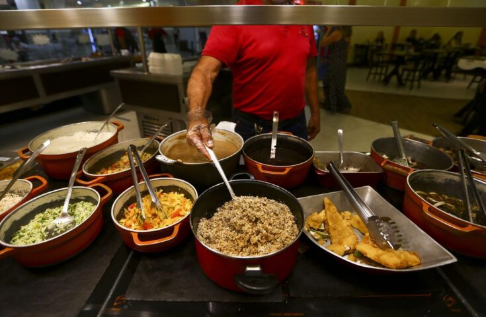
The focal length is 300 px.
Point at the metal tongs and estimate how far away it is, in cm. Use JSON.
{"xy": [368, 217], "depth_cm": 77.0}
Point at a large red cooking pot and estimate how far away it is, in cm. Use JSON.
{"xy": [246, 265], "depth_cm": 61.3}
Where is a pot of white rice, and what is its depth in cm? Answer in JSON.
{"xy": [71, 146], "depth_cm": 115.0}
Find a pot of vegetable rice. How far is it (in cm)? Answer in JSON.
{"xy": [247, 235], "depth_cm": 71.0}
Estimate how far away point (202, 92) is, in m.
1.245
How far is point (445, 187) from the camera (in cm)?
89.0
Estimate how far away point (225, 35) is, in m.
1.329
